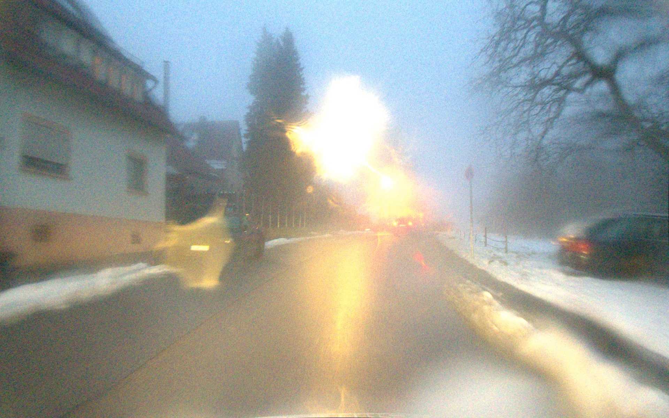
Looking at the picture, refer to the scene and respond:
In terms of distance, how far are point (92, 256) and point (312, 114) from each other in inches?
1174

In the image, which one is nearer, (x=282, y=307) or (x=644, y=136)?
(x=282, y=307)

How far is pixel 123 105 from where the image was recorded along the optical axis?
17.9m

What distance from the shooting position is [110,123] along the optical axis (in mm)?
17823

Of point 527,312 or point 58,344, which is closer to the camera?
point 58,344

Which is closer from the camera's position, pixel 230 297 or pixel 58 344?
pixel 58 344

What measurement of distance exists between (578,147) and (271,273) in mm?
9350

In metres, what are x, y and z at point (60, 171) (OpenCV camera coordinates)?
(-7.78, -0.90, 15.68)

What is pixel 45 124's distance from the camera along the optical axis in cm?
1463

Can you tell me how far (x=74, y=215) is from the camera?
1583 centimetres

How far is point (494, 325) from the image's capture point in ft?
23.1

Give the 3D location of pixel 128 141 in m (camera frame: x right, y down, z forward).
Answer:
(-7.14, -2.06, 18.98)

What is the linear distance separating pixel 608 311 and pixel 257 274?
27.9 ft

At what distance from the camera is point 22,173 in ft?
44.9

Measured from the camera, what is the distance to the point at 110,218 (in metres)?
17.7

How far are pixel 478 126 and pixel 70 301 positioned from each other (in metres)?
9.58

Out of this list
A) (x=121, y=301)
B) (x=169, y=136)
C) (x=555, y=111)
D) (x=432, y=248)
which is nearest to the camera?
(x=121, y=301)

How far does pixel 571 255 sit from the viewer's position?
36.0 ft

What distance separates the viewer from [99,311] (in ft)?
28.2

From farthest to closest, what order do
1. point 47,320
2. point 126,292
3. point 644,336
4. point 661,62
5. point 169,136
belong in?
1. point 169,136
2. point 661,62
3. point 126,292
4. point 47,320
5. point 644,336

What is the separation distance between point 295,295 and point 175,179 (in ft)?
54.4

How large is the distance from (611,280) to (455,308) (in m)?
3.39

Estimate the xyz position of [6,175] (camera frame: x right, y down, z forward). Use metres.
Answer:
(-7.80, -0.68, 13.16)
